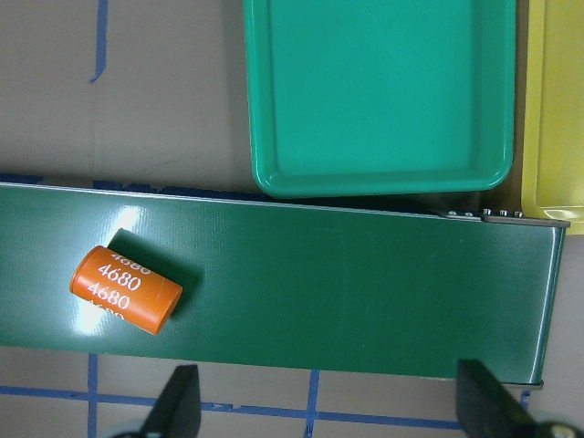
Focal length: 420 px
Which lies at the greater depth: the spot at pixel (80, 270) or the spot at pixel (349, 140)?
the spot at pixel (349, 140)
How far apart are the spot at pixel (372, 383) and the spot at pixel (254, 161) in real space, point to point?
27.5cm
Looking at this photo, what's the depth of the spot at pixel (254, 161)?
41.0cm
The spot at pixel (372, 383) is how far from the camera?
47.0cm
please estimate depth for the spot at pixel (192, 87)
42.6cm
